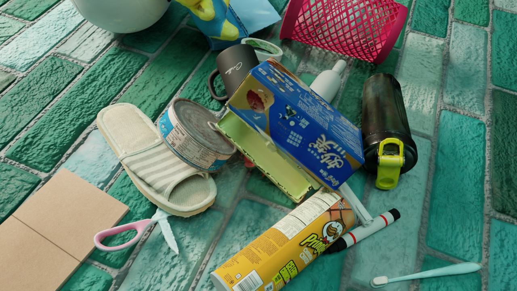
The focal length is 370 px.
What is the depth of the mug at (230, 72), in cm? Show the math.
Edges: (252, 46), (211, 95)
Physical span across the view: about 12.3 cm
Span in the image = sqrt((252 - 211)^2 + (95 - 46)^2) = 64 px
Distance = focal length * physical span / span in the image = 370 * 12.3 / 64 = 71.1 cm
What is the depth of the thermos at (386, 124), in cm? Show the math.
Edges: (384, 73), (392, 188)
Physical span across the view: about 20.8 cm
Span in the image = sqrt((392 - 384)^2 + (188 - 73)^2) = 115 px
Distance = focal length * physical span / span in the image = 370 * 20.8 / 115 = 66.9 cm
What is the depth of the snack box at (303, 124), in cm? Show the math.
Edges: (244, 78), (357, 169)
Physical span across the view: about 22.8 cm
Span in the image = sqrt((357 - 244)^2 + (169 - 78)^2) = 145 px
Distance = focal length * physical span / span in the image = 370 * 22.8 / 145 = 58.2 cm
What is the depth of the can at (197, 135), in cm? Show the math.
Edges: (167, 110), (225, 162)
Physical span across the view: about 12.8 cm
Span in the image = sqrt((225 - 167)^2 + (162 - 110)^2) = 78 px
Distance = focal length * physical span / span in the image = 370 * 12.8 / 78 = 60.7 cm
